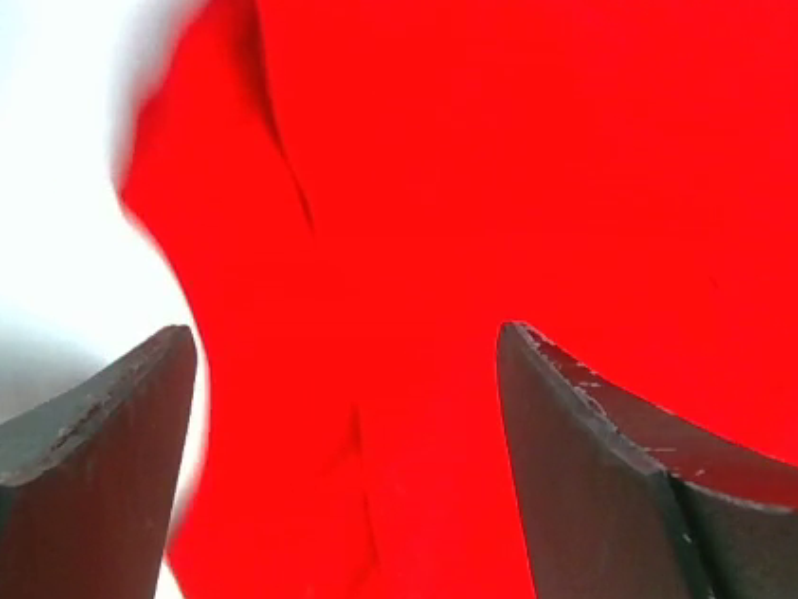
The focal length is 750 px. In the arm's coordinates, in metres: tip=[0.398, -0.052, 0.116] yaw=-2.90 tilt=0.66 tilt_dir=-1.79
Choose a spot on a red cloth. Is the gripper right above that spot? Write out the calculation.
Red cloth: pixel (410, 145)
Spot straight below the gripper: (238, 220)
Gap right in the picture ≈ 0.055 m
Gap up in the picture ≈ 0.022 m
Picture right, in the arm's axes = (cos(yaw), sin(yaw)) = (cos(-2.90), sin(-2.90)) = (-0.971, -0.239)
Picture up, in the arm's axes = (-sin(yaw), cos(yaw)) = (0.239, -0.971)
Move = gap right · picture right + gap up · picture up = 0.055 · (-0.971, -0.239) + 0.022 · (0.239, -0.971) = (-0.048, -0.035) m
New position = tip + move = (0.398, -0.052) + (-0.048, -0.035) = (0.350, -0.087) m
Distance to move = √((-0.048)² + (-0.035)²) = 0.059 m
Lined up (within 0.02 m)? 0.059 ≥ 0.02, so no
